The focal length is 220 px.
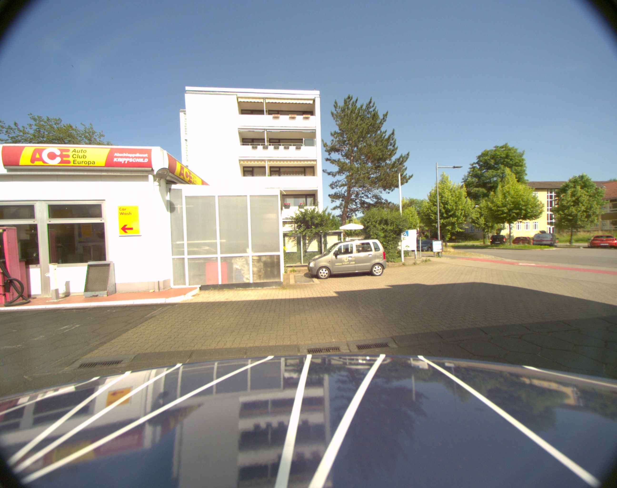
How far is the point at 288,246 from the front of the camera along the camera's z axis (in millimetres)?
11974

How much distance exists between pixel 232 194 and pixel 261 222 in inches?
51.1

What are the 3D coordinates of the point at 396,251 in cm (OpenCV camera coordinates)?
(505, 27, 1265)

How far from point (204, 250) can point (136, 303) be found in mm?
2272

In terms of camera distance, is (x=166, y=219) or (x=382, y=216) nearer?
(x=166, y=219)

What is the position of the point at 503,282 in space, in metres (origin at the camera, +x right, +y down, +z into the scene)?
(6.55, 1.22, 7.34)

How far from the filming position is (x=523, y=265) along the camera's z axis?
39.8 ft

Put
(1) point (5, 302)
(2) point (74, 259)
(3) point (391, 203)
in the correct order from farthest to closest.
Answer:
(3) point (391, 203), (2) point (74, 259), (1) point (5, 302)

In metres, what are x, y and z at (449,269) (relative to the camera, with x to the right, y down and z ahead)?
(6.94, 1.13, 10.76)

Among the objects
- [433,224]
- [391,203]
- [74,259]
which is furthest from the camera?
[433,224]

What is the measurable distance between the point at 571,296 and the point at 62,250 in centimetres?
2973

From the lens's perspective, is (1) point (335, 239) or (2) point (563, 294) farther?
(1) point (335, 239)

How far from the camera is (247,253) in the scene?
7.28 metres

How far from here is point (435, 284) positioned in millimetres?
7605

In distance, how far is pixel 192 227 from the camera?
710cm

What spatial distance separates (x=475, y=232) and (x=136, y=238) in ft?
220

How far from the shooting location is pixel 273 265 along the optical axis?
7479 mm

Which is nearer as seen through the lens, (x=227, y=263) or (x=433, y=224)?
(x=227, y=263)

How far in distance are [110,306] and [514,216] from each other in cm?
3295

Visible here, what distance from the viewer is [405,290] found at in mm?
7050

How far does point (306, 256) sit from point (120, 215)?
25.9 ft

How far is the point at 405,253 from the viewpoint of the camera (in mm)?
15589

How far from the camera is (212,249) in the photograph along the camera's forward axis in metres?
7.21
